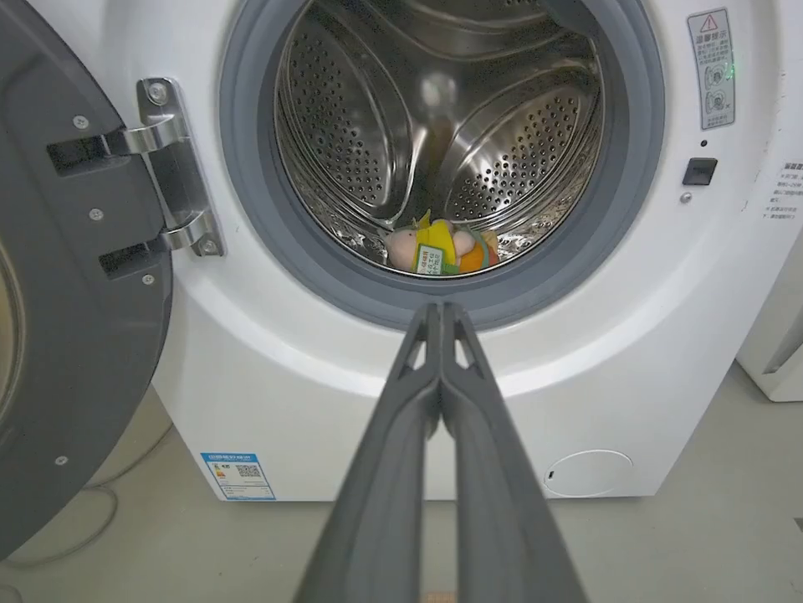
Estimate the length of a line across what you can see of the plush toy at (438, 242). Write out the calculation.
Physical size: about 16.1 cm
Edges: (386, 242), (496, 242)
Apparent size = 496 - 386 = 110 px
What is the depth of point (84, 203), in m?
0.25
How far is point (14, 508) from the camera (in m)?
0.29
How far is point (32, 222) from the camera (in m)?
0.24
